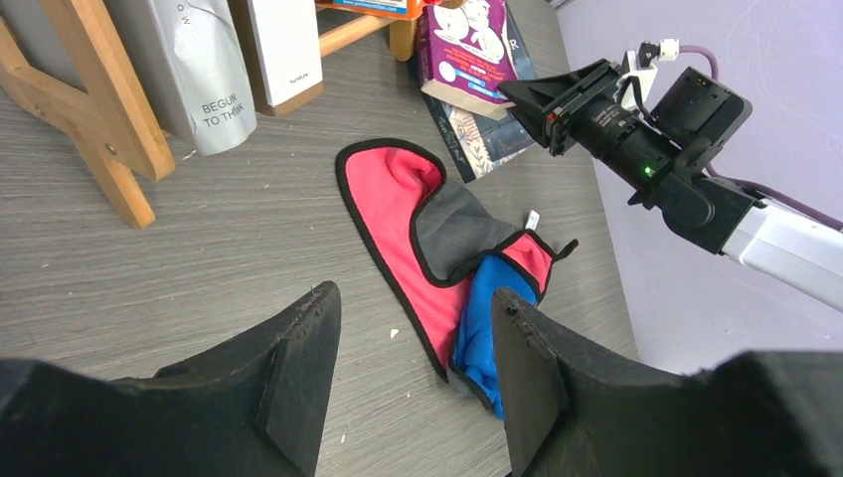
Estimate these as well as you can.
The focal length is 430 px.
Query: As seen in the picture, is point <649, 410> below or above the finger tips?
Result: below
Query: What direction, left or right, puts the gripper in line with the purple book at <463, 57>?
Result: right
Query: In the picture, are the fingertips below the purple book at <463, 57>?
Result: yes
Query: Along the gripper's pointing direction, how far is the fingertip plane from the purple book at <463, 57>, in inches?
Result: 15.5
